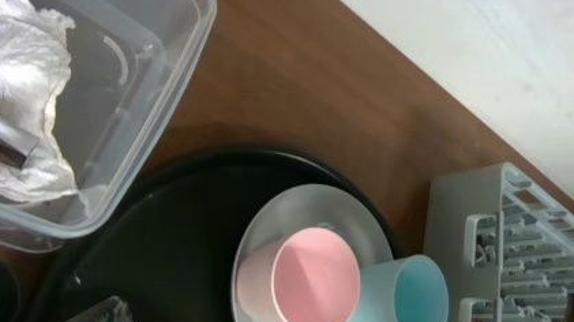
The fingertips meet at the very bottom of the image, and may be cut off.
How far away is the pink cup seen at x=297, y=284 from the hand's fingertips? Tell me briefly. Something like 248 millimetres.
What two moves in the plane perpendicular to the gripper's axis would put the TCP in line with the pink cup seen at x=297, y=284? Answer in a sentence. Move the gripper 39 millimetres left and 156 millimetres down.
